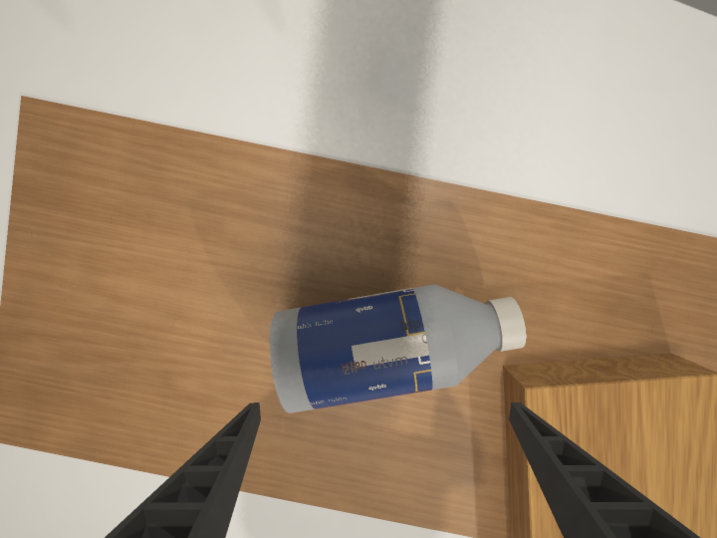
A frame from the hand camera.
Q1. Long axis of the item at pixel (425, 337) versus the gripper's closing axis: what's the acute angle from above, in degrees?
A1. 10

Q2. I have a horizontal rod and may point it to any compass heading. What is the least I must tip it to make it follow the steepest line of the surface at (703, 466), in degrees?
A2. 0

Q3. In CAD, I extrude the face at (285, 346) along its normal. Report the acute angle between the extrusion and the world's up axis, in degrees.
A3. 32

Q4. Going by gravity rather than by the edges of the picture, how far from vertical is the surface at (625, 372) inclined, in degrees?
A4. 0

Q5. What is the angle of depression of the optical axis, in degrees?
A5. 83

